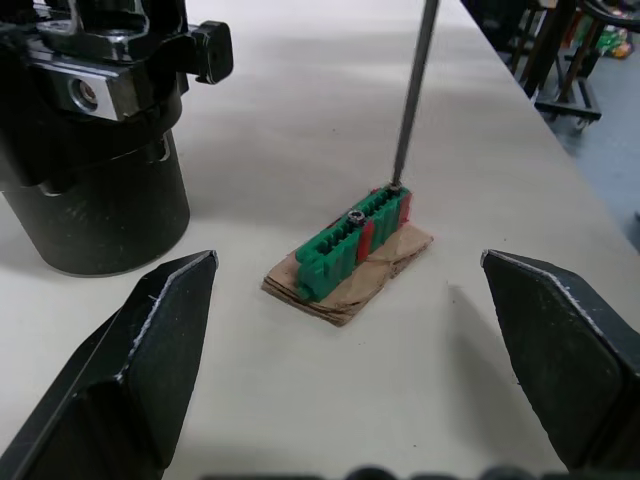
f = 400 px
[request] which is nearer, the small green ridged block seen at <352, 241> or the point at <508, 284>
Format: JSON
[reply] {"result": "point at <508, 284>"}
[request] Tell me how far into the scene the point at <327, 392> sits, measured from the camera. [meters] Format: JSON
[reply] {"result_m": 0.093}
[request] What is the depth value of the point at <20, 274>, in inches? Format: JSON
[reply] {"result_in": 4.6}
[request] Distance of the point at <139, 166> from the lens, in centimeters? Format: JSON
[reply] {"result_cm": 10.2}
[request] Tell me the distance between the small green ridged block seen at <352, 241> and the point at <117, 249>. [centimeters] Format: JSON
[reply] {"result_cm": 6.7}
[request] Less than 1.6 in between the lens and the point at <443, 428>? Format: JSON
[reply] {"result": false}
